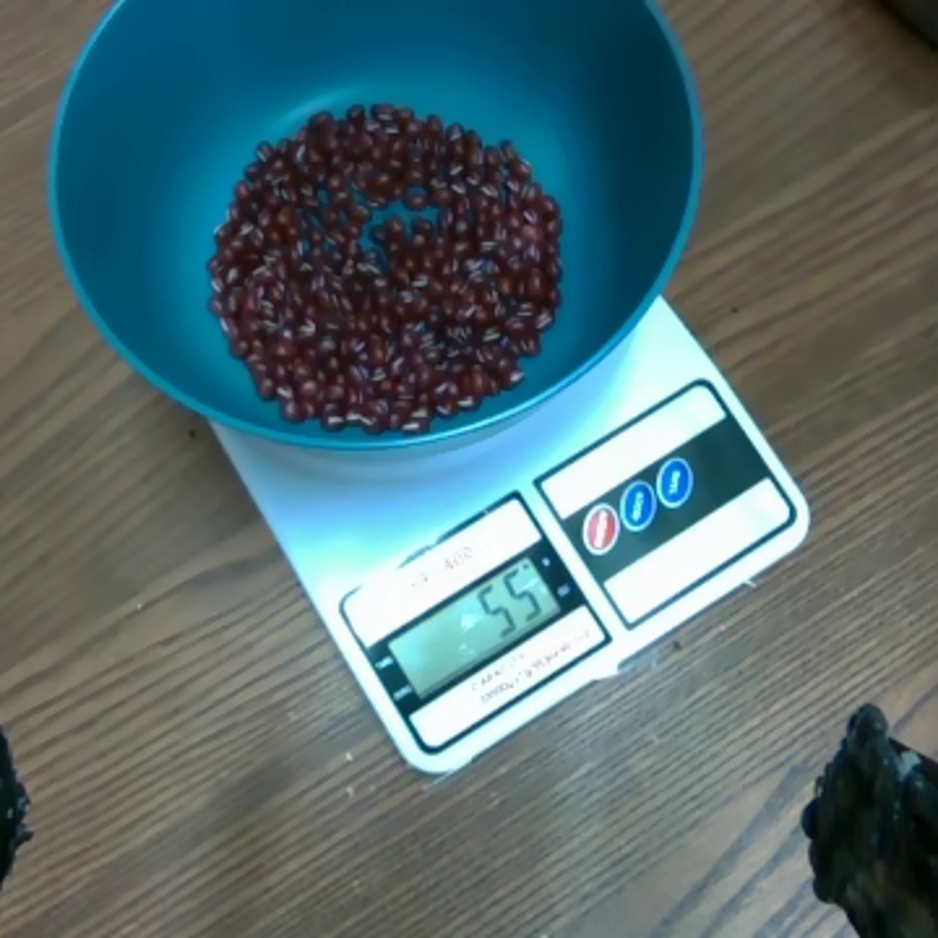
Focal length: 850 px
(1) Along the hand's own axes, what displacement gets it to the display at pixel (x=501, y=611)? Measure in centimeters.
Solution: right: 2.2, down: 8.4, forward: 14.8
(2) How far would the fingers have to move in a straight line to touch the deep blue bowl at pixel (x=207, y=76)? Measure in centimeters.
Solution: 23.7
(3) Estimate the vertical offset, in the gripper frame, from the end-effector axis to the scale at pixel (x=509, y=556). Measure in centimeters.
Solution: down: 7.0
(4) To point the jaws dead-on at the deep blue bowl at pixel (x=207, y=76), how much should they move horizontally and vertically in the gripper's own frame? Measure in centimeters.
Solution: left: 7.0, up: 6.7
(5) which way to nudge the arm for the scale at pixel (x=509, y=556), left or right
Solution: right
